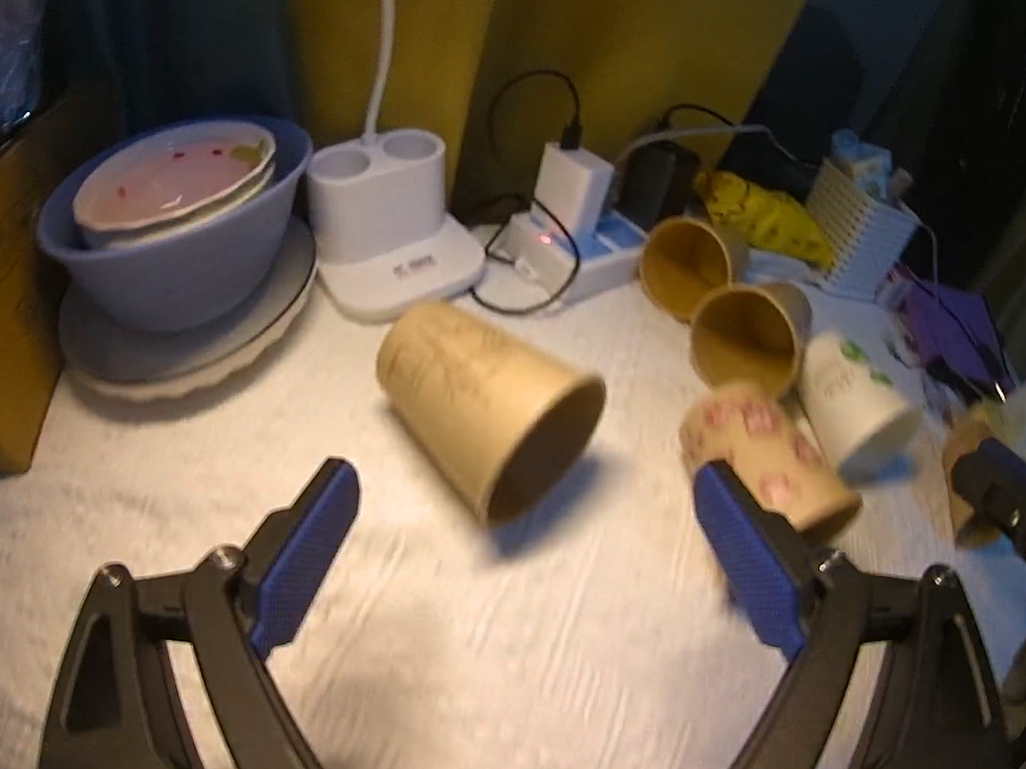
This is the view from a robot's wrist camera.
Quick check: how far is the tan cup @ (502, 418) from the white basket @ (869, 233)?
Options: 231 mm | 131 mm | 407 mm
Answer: 407 mm
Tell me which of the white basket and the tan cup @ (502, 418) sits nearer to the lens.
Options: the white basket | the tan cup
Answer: the tan cup
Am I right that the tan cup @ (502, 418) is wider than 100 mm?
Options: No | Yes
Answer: No
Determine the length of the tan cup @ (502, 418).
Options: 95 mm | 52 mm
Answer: 95 mm
